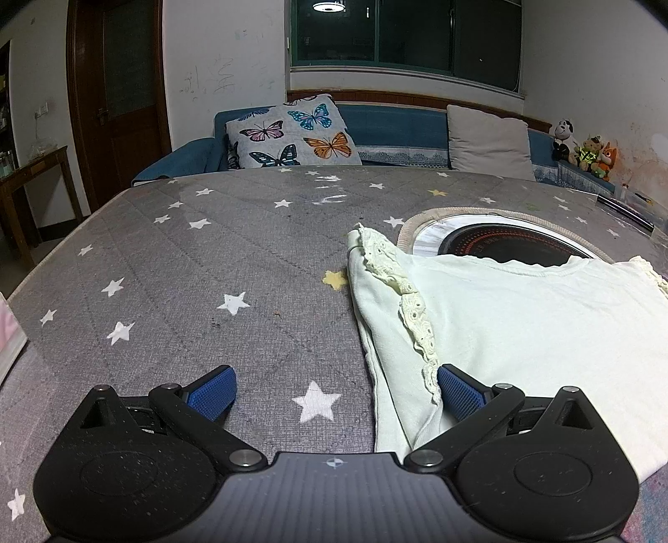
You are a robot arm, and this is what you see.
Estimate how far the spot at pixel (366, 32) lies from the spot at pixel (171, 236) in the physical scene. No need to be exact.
2.6 m
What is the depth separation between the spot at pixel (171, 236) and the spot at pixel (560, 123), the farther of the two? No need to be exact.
1.3 m
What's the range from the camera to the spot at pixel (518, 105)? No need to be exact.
2.1 m
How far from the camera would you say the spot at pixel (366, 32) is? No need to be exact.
1.9 m
